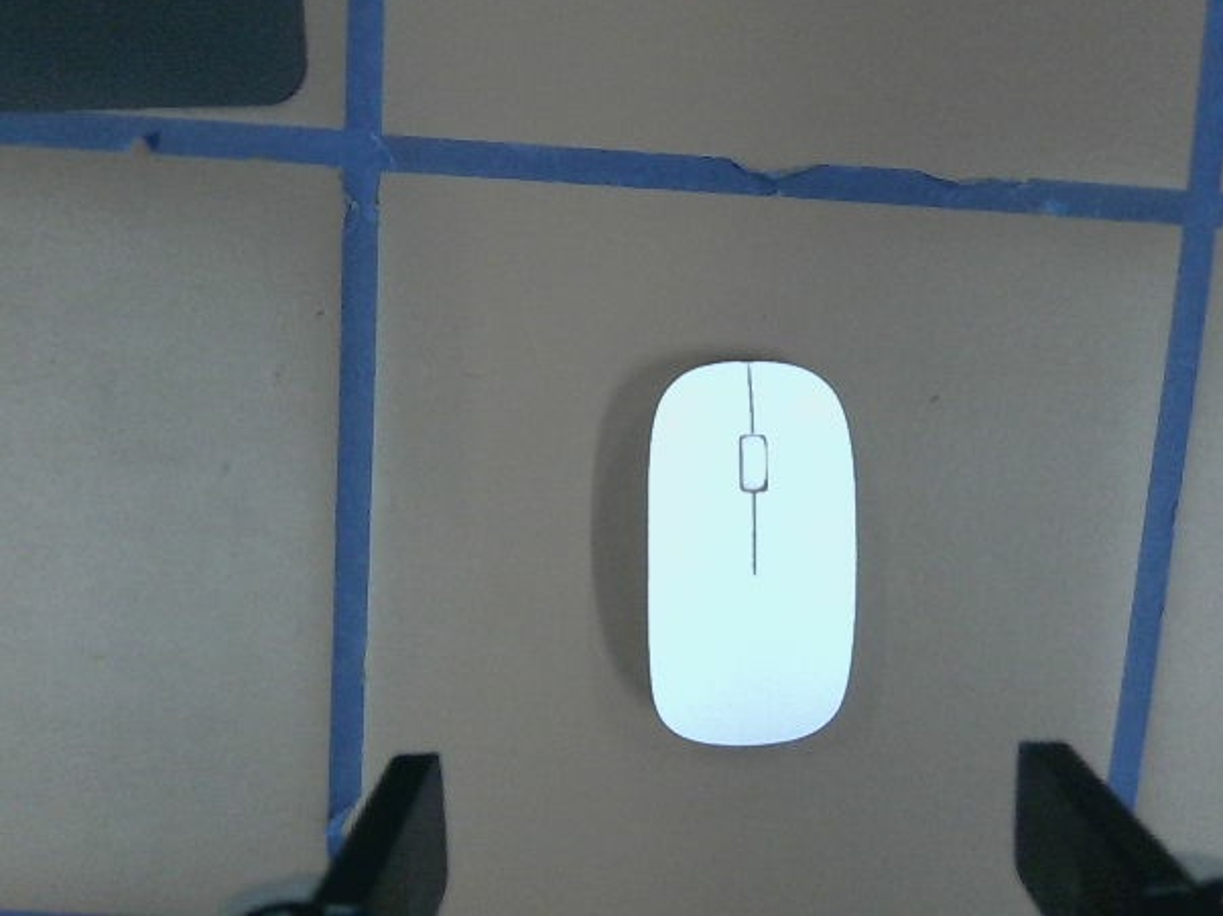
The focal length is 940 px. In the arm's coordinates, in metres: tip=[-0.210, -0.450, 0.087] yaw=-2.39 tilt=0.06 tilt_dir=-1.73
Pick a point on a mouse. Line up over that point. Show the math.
Mouse: at (752, 518)
Where the gripper would land: (688, 627)
Error right in the picture ≈ 0.017 m
Error up in the picture ≈ 0.028 m
Picture right, in the arm's axes = (cos(yaw), sin(yaw)) = (cos(-2.39), sin(-2.39)) = (-0.731, -0.683)
Picture up, in the arm's axes = (-sin(yaw), cos(yaw)) = (0.683, -0.731)
Move = error right × picture right + error up × picture up = 0.017 × (-0.731, -0.683) + 0.028 × (0.683, -0.731) = (0.007, -0.032) m
New position = tip + move = (-0.210, -0.450) + (0.007, -0.032) = (-0.203, -0.482) m
Length of the move = √(0.007² + (-0.032)²) = 0.033 m
Lined up before moving (within 0.02 m)? 0.033 ≥ 0.02, so no
